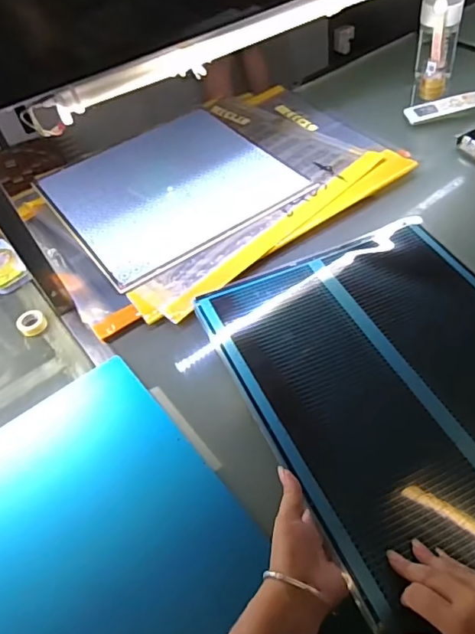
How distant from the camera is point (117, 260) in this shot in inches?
31.44

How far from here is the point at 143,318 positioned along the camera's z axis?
0.729m

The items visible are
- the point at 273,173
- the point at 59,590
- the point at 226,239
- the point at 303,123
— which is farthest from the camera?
the point at 303,123

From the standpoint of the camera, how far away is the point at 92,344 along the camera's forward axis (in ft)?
2.324

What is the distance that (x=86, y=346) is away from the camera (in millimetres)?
710

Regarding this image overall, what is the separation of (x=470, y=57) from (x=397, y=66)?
10.34 inches

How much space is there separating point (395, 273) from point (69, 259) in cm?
51.1

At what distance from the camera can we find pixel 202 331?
69.8cm

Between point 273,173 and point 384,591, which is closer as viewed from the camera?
point 384,591

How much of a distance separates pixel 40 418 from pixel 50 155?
3.609 feet

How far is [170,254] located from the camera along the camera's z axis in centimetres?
79.5

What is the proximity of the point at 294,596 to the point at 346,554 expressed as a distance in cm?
8.5

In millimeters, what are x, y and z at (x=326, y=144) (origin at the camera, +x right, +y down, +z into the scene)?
(174, -317, 932)

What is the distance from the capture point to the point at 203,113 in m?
1.073

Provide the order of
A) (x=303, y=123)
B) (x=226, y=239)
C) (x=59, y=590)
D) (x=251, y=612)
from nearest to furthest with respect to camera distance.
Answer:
(x=251, y=612) → (x=59, y=590) → (x=226, y=239) → (x=303, y=123)

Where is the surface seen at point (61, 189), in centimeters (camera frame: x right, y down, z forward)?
(-30.4, -22.1, 94.0)

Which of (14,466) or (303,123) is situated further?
(303,123)

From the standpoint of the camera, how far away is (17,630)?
21.56 inches

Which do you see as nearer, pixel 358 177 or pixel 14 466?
pixel 14 466

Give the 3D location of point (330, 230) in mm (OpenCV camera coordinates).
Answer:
(155, -136, 798)

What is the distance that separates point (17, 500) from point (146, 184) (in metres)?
0.571

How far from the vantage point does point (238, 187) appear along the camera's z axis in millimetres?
881

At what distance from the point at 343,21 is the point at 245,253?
1800 millimetres
